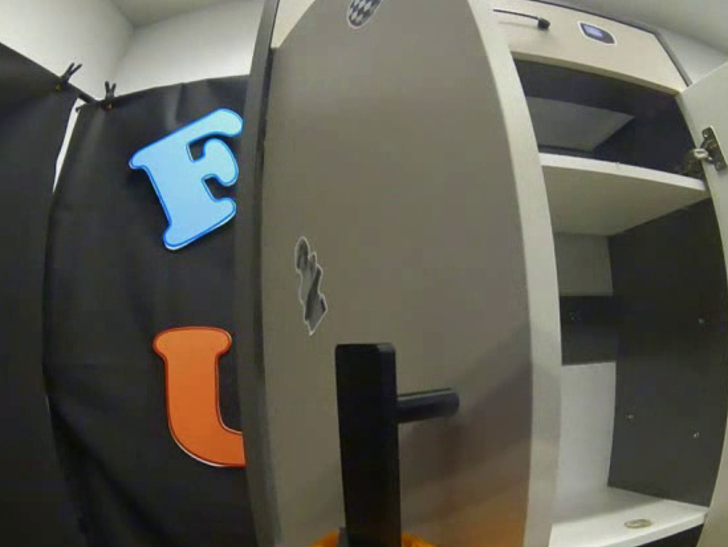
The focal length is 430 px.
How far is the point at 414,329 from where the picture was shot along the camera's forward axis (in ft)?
0.530

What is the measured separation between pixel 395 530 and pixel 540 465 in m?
0.049

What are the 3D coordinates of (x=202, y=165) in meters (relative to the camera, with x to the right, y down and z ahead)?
(-0.325, -0.261, 0.801)

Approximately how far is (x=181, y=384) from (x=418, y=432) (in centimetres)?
66.5

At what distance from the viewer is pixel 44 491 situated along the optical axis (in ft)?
1.780

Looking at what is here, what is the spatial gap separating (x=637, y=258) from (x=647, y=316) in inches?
3.75

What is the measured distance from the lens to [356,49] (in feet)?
0.749

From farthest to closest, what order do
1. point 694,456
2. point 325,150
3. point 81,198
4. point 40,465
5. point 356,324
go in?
point 81,198 > point 40,465 > point 694,456 > point 325,150 > point 356,324

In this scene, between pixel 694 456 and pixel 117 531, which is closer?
pixel 694 456

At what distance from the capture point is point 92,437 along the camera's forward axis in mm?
646

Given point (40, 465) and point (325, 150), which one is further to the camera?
point (40, 465)

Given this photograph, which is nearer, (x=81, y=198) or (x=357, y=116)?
(x=357, y=116)

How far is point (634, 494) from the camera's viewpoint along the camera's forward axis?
428 mm

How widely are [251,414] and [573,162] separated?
0.370 metres

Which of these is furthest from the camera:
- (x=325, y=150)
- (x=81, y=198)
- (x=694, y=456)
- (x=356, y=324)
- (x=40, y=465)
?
(x=81, y=198)

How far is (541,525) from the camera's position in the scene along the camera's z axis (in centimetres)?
10.3

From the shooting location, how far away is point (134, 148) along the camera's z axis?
0.801m

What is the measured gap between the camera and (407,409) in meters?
0.124

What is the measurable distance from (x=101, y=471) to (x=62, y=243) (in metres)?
0.533

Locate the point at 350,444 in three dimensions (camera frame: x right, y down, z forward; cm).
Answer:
(-0.4, 5.5, 11.3)

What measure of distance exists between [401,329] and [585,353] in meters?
0.518

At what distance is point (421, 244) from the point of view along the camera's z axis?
163mm

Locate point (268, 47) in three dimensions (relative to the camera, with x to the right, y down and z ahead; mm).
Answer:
(-92, -257, 356)
